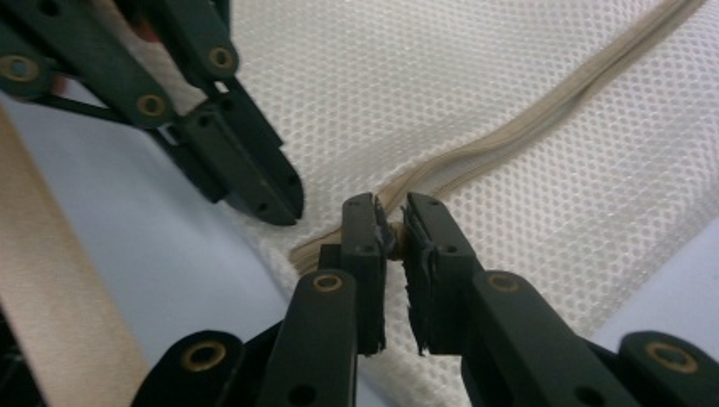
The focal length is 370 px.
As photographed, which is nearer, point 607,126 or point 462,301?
point 462,301

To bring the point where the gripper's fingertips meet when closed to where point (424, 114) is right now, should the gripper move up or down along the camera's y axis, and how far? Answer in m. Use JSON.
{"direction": "up", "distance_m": 0.039}

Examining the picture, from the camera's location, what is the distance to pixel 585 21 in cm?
15.7

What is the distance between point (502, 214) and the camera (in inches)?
4.93

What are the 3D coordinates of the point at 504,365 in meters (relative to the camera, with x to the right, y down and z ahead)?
(0.021, 0.024, 0.053)

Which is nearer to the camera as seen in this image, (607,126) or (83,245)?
(83,245)

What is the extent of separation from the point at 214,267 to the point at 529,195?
0.355 feet

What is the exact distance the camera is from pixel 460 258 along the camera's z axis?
71mm

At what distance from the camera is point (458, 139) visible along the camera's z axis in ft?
0.433

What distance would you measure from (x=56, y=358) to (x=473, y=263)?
0.420 feet

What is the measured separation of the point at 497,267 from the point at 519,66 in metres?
0.090

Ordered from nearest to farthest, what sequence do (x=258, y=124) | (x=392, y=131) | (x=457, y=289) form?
(x=457, y=289)
(x=258, y=124)
(x=392, y=131)

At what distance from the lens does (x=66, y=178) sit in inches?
4.65

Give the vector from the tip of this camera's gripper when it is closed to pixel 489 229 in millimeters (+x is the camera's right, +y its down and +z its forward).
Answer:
(31, 2, 2)

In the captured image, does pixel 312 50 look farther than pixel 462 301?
Yes

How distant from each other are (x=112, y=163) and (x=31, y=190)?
0.030 meters

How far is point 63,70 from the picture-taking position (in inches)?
2.98

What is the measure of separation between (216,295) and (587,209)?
0.128 m

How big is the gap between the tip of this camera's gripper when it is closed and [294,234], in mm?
30

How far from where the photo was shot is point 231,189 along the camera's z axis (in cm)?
9.6

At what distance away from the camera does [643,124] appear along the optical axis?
14.3cm

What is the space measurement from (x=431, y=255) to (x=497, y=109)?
89 mm

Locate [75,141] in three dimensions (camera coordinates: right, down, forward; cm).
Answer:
(-9.5, -2.1, 12.2)

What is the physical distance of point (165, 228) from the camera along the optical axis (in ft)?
0.383

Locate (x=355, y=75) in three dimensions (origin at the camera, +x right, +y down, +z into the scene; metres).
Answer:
(-0.001, -0.048, 0.140)

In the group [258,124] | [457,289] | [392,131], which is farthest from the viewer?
[392,131]

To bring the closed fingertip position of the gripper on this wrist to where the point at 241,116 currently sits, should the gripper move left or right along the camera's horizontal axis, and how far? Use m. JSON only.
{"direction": "left", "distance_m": 0.038}
